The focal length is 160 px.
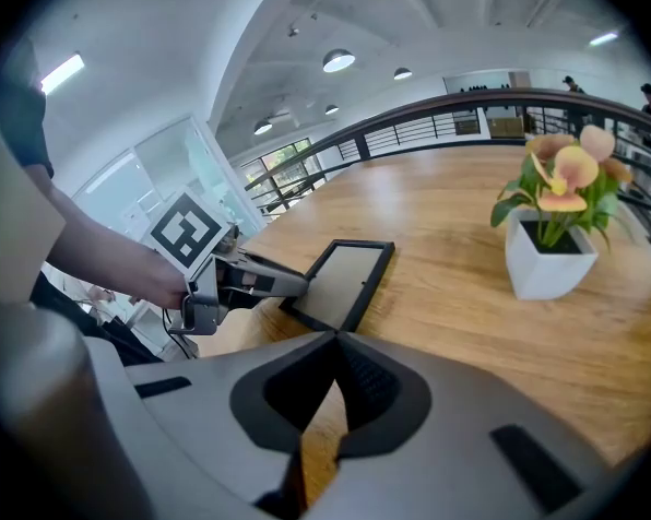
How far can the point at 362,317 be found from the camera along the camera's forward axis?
6.80 inches

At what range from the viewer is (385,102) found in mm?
3670

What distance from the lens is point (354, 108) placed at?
4275 millimetres

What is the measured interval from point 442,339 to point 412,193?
12.65 inches

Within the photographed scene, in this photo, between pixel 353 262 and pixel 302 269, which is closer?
pixel 353 262

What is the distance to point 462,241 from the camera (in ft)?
0.593

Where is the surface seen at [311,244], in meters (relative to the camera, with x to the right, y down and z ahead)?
(-0.029, -0.034, 0.347)

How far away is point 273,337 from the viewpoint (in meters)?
0.205

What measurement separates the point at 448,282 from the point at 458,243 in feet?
0.230

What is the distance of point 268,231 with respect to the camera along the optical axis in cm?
55.8

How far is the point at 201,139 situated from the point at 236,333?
2821 millimetres

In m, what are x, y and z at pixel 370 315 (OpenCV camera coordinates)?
(0.049, 0.061, 0.173)

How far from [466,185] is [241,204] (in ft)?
8.824

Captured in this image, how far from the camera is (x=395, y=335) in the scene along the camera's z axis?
144mm

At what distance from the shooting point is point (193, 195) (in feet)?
0.408

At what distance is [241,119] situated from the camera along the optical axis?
10.316 ft

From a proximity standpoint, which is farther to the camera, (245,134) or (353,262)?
(245,134)

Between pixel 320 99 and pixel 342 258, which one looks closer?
pixel 342 258

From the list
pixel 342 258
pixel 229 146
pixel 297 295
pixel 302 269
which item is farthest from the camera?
pixel 229 146

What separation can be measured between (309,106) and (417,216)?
5.914 metres

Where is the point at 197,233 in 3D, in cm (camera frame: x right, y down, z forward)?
(-11.8, -2.3, 13.0)

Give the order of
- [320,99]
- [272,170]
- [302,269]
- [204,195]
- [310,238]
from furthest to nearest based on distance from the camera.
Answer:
[320,99] > [204,195] > [272,170] > [310,238] > [302,269]

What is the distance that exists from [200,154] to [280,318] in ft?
10.304
